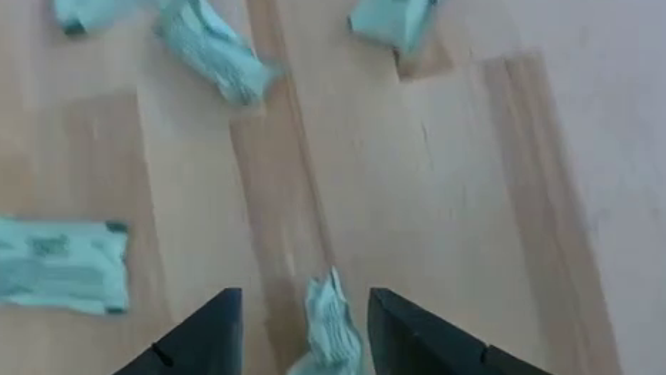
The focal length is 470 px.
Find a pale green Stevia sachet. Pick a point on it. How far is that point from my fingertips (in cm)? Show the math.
Where the fingertips would meet: at (314, 312), depth ≈ 10.9 cm
Pale green Stevia sachet: at (56, 260), depth ≈ 15.4 cm
Ahead = object depth - fingertip depth = 15.4 - 10.9 = 4.5 cm
Right of the fingertips ≈ -8.1 cm
Down from the fingertips ≈ -1.0 cm
Distance = √(ahead² + right² + down²) = √(4.5² + (-8.1)² + (-1.0)²) = 9.3 cm
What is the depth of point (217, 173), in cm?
15.4
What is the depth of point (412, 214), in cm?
14.3
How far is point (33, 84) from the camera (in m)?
0.167
